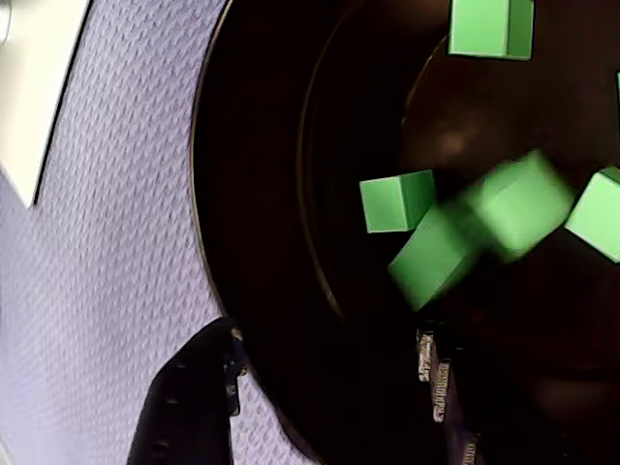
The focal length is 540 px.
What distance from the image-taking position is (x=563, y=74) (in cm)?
14.7

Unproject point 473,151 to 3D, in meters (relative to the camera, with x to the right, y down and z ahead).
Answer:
(0.041, -0.026, 0.171)

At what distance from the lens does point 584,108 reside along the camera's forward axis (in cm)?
14.5

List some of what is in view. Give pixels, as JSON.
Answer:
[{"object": "recipient", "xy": [263, 194]}, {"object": "blurred green cube", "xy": [524, 207]}]

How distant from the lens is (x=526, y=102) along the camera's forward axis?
0.156 metres

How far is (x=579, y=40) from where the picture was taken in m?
0.140

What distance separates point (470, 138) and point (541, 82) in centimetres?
3.2

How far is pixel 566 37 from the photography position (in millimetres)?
143

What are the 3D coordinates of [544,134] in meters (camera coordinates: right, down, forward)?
(0.061, -0.030, 0.154)

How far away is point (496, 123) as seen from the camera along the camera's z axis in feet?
0.537

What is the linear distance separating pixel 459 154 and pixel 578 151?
0.139 ft

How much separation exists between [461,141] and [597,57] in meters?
0.057

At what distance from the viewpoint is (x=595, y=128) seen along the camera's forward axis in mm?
144

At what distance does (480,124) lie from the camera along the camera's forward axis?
167 mm
